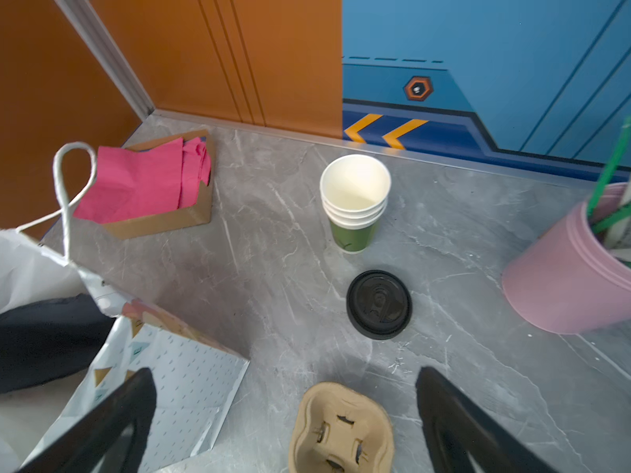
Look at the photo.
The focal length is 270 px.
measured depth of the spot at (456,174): 20.4 inches
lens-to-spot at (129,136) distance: 29.0 inches
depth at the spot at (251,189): 21.7 inches
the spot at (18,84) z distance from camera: 19.1 inches
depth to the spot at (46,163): 22.1 inches
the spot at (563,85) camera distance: 16.4 inches
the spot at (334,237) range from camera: 17.4 inches
